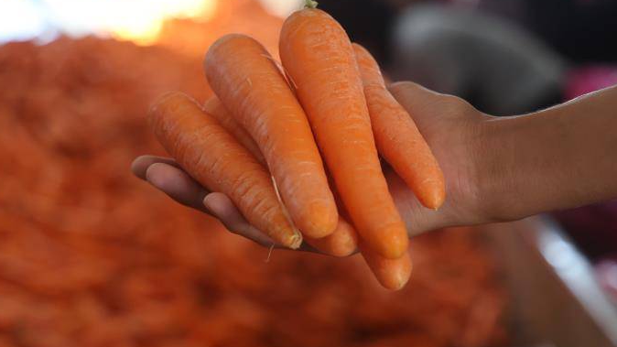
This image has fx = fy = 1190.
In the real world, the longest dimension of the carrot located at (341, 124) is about 0.130 m.
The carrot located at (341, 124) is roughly 0.028 m across.
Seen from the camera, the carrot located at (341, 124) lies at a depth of 0.588 m.
